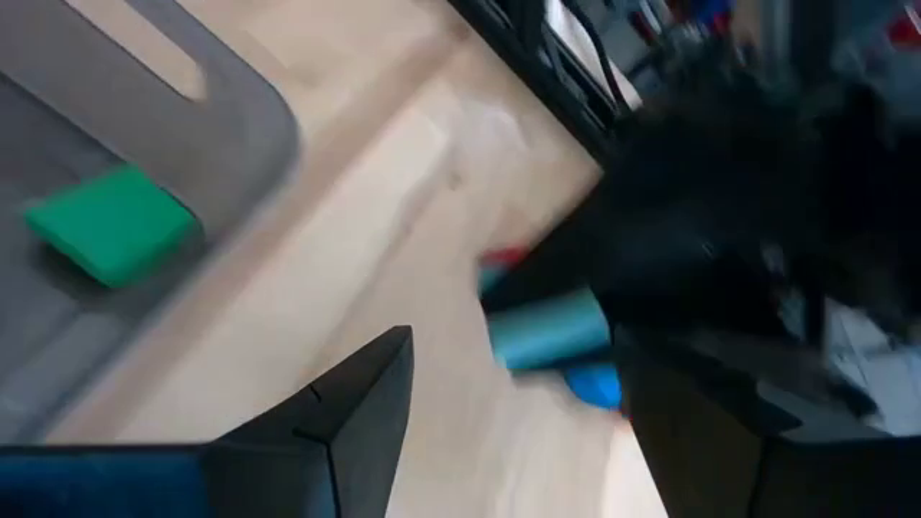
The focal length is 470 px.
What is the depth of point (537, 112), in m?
0.40
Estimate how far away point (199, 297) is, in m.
0.18
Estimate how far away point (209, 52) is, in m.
0.23
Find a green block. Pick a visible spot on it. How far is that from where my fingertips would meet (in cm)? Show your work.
Where the fingertips would meet: at (509, 340), depth ~ 10.9 cm
Green block: at (112, 222), depth ~ 15.4 cm
Ahead = object depth - fingertip depth = 15.4 - 10.9 = 4.5 cm
Right of the fingertips ~ -12.8 cm
Down from the fingertips ~ -3.2 cm
Distance = sqrt(ahead**2 + right**2 + down**2) = sqrt(4.5**2 + (-12.8)**2 + (-3.2)**2) = 13.9 cm
